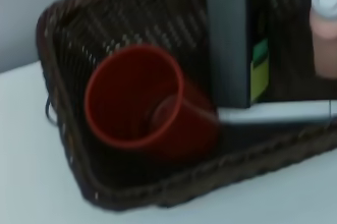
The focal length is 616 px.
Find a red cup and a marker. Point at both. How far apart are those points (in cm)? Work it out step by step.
Red cup: at (146, 109), depth ≈ 52.5 cm
Marker: at (293, 111), depth ≈ 52.0 cm
Offset in the image plane ≈ 12.5 cm
Depth offset = 52.5 - 52.0 = 0.5 cm
Total distance = sqrt(offset in the image plane^2 + depth offset^2) = sqrt(12.5^2 + 0.5^2) = 12.5 cm
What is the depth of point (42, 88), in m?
0.58
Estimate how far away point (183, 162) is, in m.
0.51
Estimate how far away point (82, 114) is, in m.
0.49
